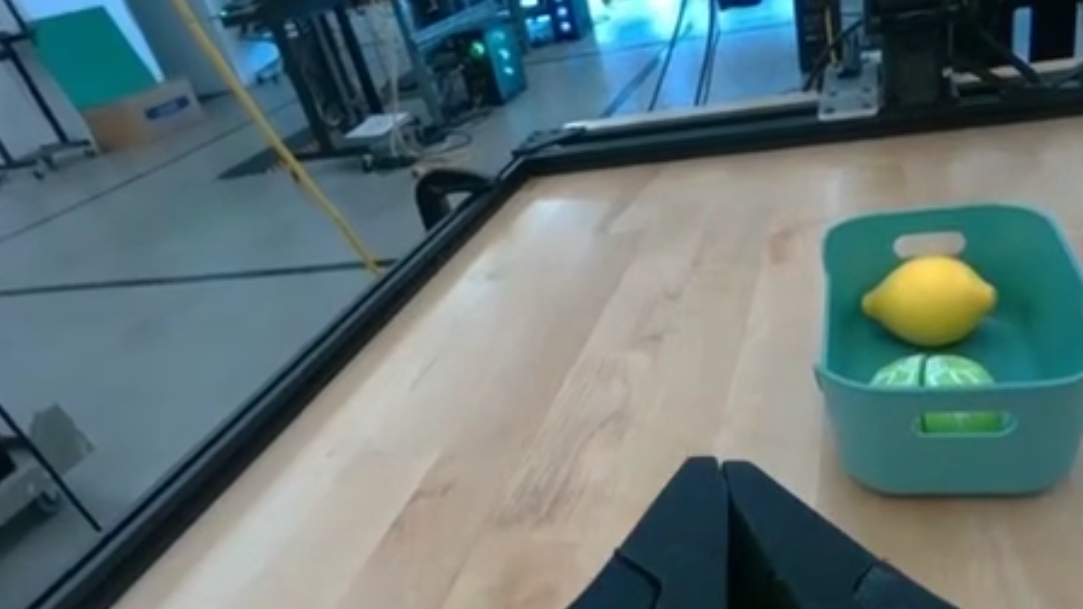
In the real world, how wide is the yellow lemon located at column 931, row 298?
2 inches.

